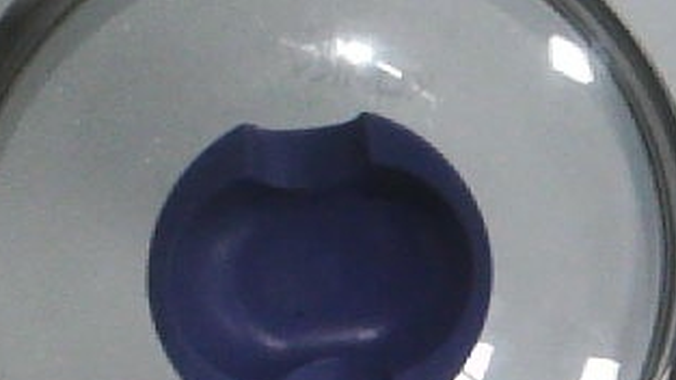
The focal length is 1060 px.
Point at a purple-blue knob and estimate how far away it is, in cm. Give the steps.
Location: (325, 277)
Opposite edges: (150, 292), (490, 262)
Size in the image = sqrt((490 - 150)^2 + (292 - 262)^2) = 341 px
Real size: about 5.8 cm
Depth = focal length * real size / size in the image = 1060 * 5.8 / 341 = 18.0 cm
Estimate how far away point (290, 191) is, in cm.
18.7
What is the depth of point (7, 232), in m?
0.23
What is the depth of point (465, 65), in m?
0.24
